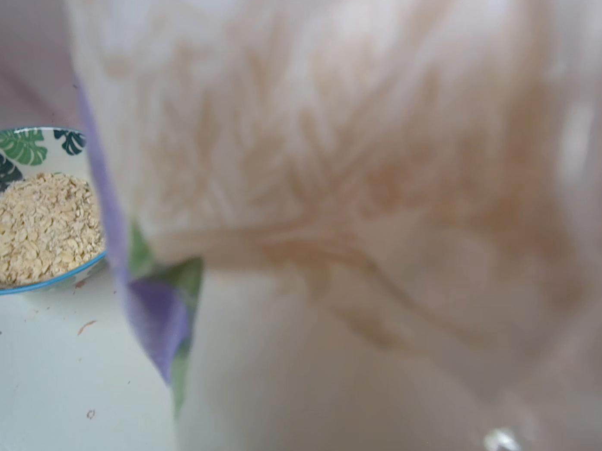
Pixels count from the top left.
the point at [54, 244] or the point at [75, 446] nearer camera	the point at [75, 446]
the point at [43, 297] observed depth	20 cm
the point at [65, 117] distance from viewpoint	29 cm
more distant: the point at [82, 411] or the point at [28, 186]	the point at [28, 186]
camera depth of the point at [50, 351]	18 cm
measured distance the point at [28, 186] to the point at [82, 411]	15 cm
